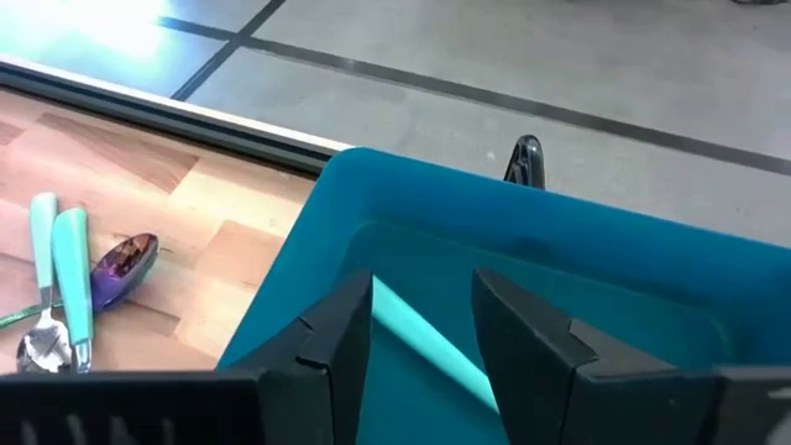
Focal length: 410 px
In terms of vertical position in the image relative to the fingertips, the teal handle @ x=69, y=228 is further up.
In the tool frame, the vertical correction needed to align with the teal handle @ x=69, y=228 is 4.8cm down.
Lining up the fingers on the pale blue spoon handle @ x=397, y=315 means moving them 0.9cm to the left and 8.0cm down.
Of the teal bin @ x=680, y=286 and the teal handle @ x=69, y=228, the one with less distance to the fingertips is the teal bin.
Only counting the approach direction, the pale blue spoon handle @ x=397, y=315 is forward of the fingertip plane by 10.9cm.
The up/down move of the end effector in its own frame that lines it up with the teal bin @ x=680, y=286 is 6.1cm down.
